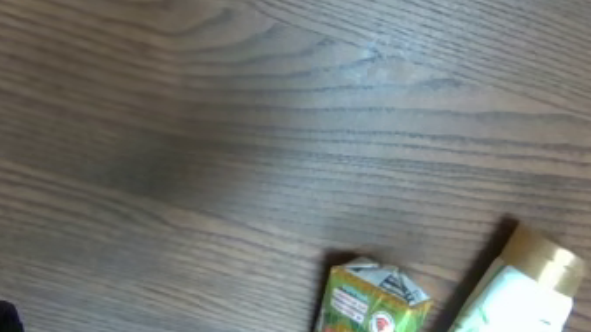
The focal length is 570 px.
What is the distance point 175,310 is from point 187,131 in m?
0.113

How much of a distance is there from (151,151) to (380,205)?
0.145m

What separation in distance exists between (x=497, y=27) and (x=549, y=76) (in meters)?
0.047

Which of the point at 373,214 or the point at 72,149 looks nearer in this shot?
the point at 72,149

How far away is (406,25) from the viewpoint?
0.340 metres

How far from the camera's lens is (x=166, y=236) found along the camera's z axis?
35.3 centimetres

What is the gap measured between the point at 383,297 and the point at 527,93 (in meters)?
0.159

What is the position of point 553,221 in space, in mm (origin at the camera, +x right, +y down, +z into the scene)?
(171, 36, 371)

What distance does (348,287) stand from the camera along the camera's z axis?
327mm

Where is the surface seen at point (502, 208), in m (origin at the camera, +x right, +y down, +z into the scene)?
(0.135, 0.028, 0.367)

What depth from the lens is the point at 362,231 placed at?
0.362 meters

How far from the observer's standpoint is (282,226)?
35.7 centimetres

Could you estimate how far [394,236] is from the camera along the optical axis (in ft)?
1.195

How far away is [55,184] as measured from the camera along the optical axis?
1.119 feet

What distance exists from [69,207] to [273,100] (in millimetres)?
138

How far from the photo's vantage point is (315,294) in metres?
0.367

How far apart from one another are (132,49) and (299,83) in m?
0.100

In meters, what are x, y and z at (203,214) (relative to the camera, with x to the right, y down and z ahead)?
(-0.056, 0.029, 0.352)

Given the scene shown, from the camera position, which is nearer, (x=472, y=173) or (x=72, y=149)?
(x=72, y=149)

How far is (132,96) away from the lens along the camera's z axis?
0.335 metres
